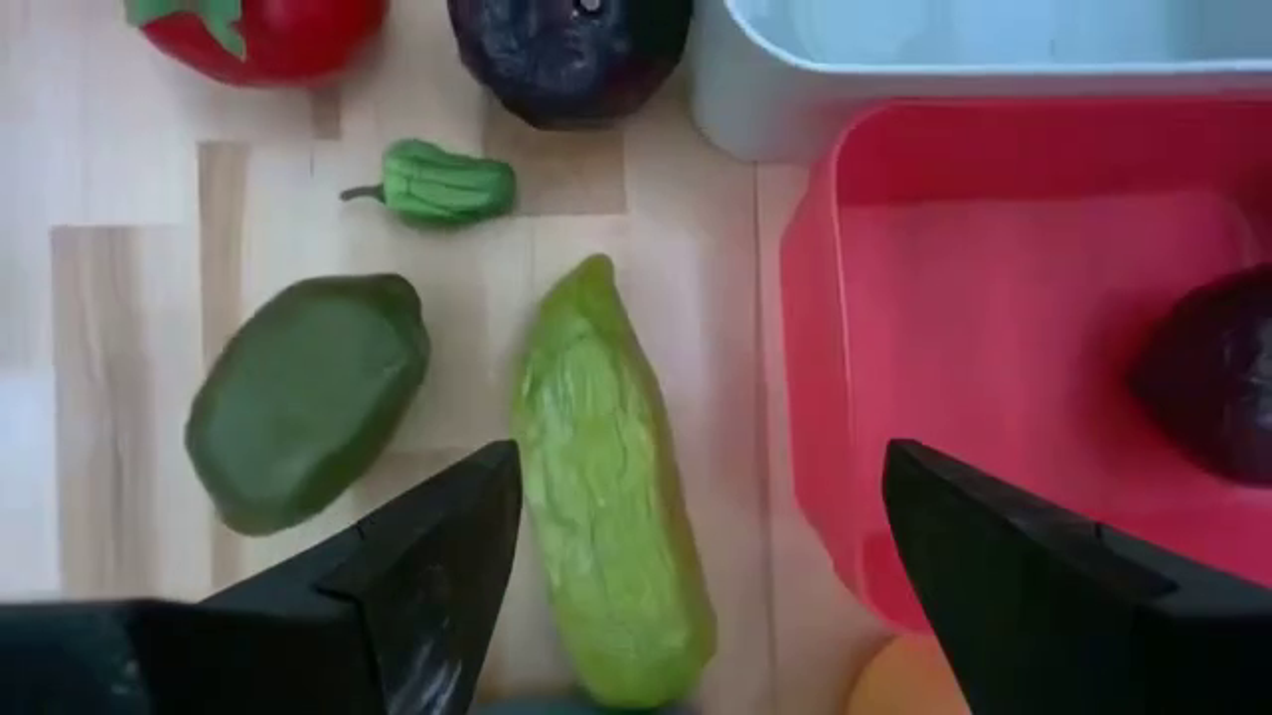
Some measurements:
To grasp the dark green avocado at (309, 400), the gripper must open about 4.8 cm.
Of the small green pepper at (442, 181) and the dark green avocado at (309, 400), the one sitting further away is the small green pepper.
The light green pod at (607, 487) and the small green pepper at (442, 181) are 10.0 cm apart.
